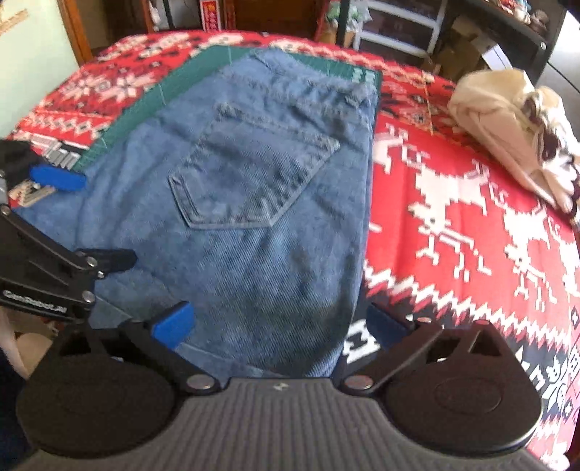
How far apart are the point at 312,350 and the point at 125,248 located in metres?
0.15

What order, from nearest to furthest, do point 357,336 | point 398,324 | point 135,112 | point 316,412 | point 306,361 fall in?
point 316,412
point 398,324
point 306,361
point 357,336
point 135,112

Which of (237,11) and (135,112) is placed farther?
(237,11)

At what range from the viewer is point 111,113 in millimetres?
285

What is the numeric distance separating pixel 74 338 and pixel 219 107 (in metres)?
0.25

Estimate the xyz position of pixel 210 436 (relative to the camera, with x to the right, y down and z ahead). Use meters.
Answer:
(-0.013, 0.037, 0.039)

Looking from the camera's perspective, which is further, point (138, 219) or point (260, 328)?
point (138, 219)

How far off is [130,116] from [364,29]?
151.0cm

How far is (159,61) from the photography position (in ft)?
1.19

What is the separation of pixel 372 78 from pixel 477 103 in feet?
0.53

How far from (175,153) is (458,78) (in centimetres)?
138.5

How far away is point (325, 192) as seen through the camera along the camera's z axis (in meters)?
0.20

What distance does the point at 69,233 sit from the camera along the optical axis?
186 millimetres

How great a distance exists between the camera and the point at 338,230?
0.606 feet

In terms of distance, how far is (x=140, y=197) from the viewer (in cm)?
20.1

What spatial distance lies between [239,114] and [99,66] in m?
0.45

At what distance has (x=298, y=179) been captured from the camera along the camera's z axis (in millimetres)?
204

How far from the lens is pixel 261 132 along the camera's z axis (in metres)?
0.23

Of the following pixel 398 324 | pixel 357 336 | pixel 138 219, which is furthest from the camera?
pixel 138 219

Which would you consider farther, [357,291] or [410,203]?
[410,203]

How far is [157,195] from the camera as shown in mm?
201

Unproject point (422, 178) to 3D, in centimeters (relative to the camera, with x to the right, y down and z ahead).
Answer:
(14.0, -5.9, 23.4)

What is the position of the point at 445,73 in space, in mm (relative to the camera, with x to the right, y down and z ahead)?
(859, -858, 1002)
